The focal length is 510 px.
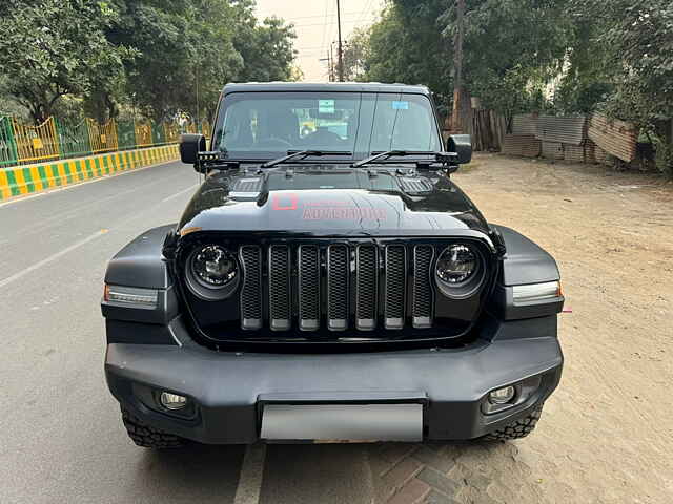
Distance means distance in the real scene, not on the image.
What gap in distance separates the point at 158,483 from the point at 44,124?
51.8 ft

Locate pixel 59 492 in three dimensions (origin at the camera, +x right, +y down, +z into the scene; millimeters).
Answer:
(-1321, 1150, 2453)

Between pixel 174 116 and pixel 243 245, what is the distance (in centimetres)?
3510

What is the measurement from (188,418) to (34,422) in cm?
153

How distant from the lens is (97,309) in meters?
4.71

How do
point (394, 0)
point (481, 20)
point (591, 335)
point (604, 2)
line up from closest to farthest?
point (591, 335) < point (604, 2) < point (481, 20) < point (394, 0)

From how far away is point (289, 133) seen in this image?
3660mm

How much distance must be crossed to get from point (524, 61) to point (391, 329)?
70.1 feet

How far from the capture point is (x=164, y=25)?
58.6 ft

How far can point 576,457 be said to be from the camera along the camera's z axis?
8.79ft

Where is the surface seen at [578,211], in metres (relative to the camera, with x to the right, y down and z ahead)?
(4.54, -0.76, 9.65)

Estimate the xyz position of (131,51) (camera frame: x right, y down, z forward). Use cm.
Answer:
(-651, -637, 1638)

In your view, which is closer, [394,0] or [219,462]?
[219,462]

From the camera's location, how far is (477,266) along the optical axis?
234 centimetres

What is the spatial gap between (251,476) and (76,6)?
16.0 meters

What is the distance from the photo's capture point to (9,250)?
6.90 m

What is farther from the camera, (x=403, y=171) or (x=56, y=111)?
(x=56, y=111)

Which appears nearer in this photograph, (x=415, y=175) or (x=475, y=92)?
(x=415, y=175)

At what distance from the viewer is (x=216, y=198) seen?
2613 mm

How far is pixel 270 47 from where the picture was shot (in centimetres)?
4272

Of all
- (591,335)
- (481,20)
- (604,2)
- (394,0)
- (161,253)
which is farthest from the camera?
(394,0)

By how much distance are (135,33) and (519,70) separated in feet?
49.5

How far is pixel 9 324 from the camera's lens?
14.5 ft
